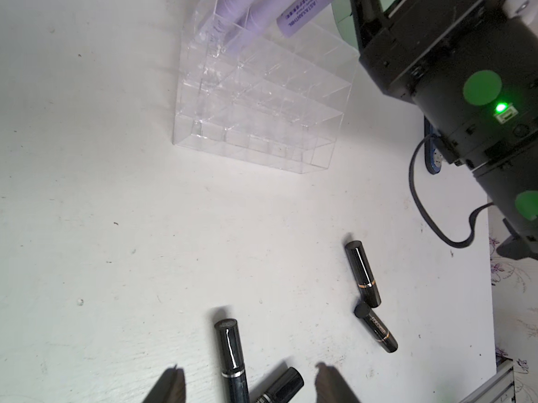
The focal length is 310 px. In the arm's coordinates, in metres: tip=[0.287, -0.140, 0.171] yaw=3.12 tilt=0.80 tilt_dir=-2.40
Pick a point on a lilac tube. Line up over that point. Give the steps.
Lilac tube: at (299, 13)
Where the gripper would land: (118, 290)
Offset right in the image ≈ 0.099 m
Offset up in the image ≈ 0.188 m
Image right, in the arm's axes = (cos(yaw), sin(yaw)) = (cos(3.12), sin(3.12)) = (-1.000, 0.022)
Image up, in the arm's axes = (-sin(yaw), cos(yaw)) = (-0.022, -1.000)
Move = offset right × image right + offset up × image up = 0.099 × (-1.000, 0.022) + 0.188 × (-0.022, -1.000) = (-0.103, -0.186) m
Target = tip + move = (0.287, -0.140) + (-0.103, -0.186) = (0.184, -0.326) m
Distance to move = √((-0.103)² + (-0.186)²) = 0.213 m
Lined up before moving (within 0.02 m)? 0.213 ≥ 0.02, so no
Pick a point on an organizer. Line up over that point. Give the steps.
Organizer: at (254, 87)
Where the gripper would land: (118, 290)
Offset right in the image ≈ 0.119 m
Offset up in the image ≈ 0.169 m
Image right, in the arm's axes = (cos(yaw), sin(yaw)) = (cos(3.12), sin(3.12)) = (-1.000, 0.022)
Image up, in the arm's axes = (-sin(yaw), cos(yaw)) = (-0.022, -1.000)
Move = offset right × image right + offset up × image up = 0.119 × (-1.000, 0.022) + 0.169 × (-0.022, -1.000) = (-0.123, -0.166) m
Target = tip + move = (0.287, -0.140) + (-0.123, -0.166) = (0.164, -0.306) m
Distance to move = √((-0.123)² + (-0.166)²) = 0.207 m
Lined up before moving (within 0.02 m)? 0.207 ≥ 0.02, so no
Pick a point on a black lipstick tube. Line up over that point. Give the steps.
Black lipstick tube: at (364, 312)
Where the gripper would land: (118, 290)
Offset right in the image ≈ 0.269 m
Offset up in the image ≈ -0.053 m
Image right, in the arm's axes = (cos(yaw), sin(yaw)) = (cos(3.12), sin(3.12)) = (-1.000, 0.022)
Image up, in the arm's axes = (-sin(yaw), cos(yaw)) = (-0.022, -1.000)
Move = offset right × image right + offset up × image up = 0.269 × (-1.000, 0.022) + (-0.053) × (-0.022, -1.000) = (-0.268, 0.059) m
Target = tip + move = (0.287, -0.140) + (-0.268, 0.059) = (0.019, -0.081) m
Distance to move = √((-0.268)² + 0.059²) = 0.274 m
Lined up before moving (within 0.02 m)? 0.274 ≥ 0.02, so no
